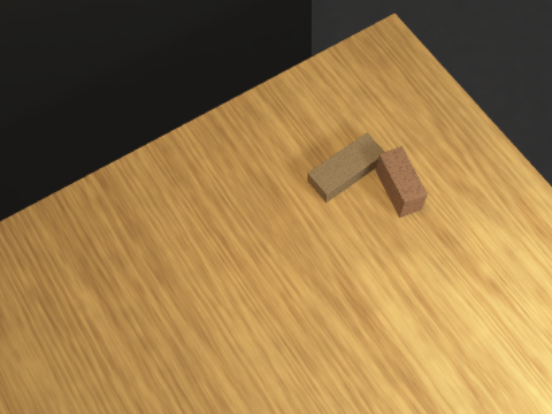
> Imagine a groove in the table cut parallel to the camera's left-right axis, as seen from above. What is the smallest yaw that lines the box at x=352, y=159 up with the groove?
~36°
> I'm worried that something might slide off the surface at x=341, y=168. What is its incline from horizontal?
~0°
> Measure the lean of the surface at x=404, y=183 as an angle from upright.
~89°
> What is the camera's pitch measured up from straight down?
~26°
